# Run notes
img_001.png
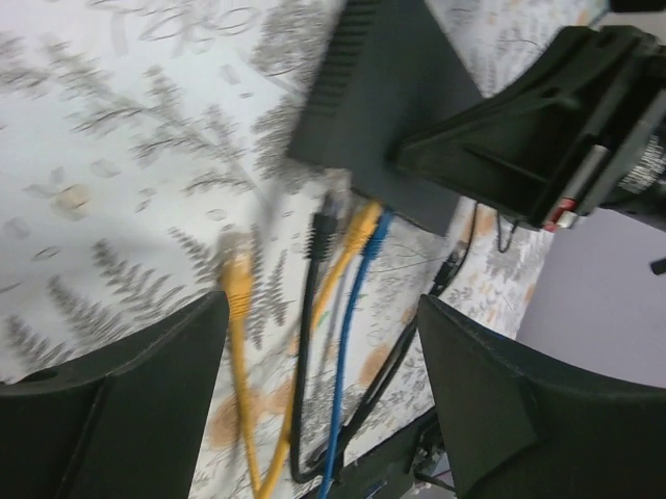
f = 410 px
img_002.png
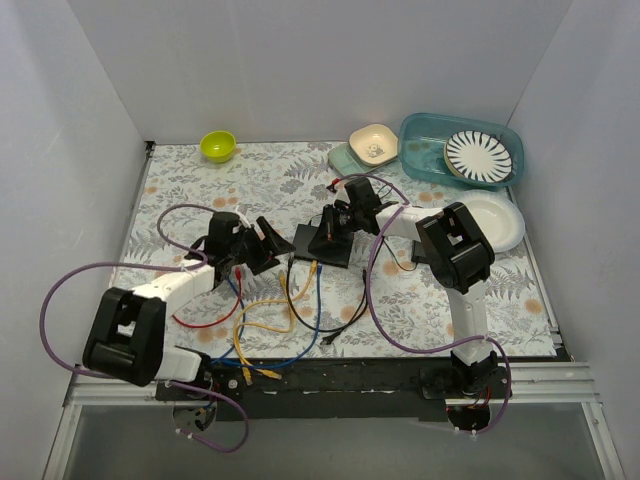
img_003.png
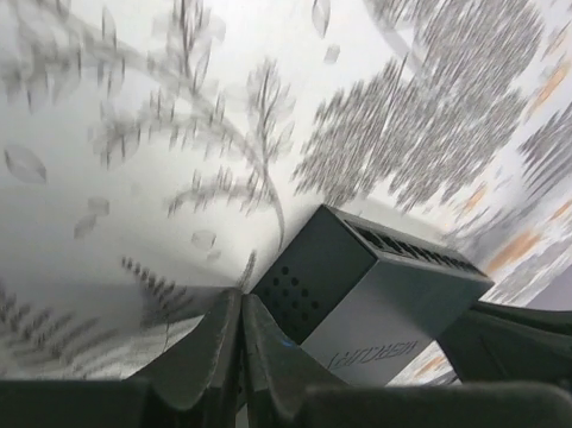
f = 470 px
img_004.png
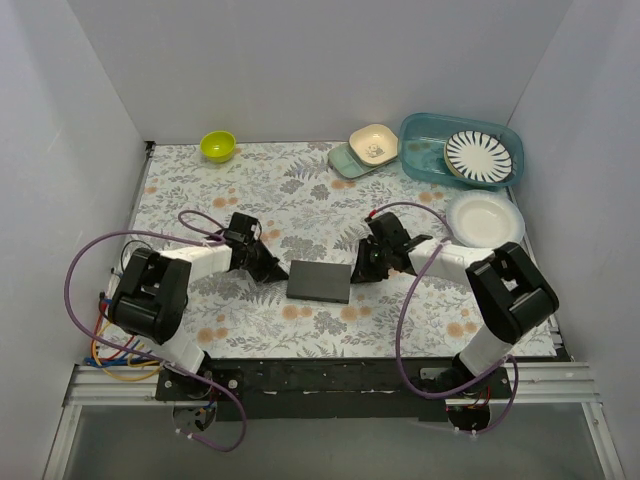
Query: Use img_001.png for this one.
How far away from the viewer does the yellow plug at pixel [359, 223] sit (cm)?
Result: 24.3 centimetres.
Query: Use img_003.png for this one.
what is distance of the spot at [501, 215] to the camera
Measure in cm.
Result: 27.4 centimetres.
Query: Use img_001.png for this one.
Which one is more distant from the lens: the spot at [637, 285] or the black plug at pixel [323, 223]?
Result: The spot at [637, 285].
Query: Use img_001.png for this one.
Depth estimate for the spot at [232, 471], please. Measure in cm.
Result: 25.6 centimetres.
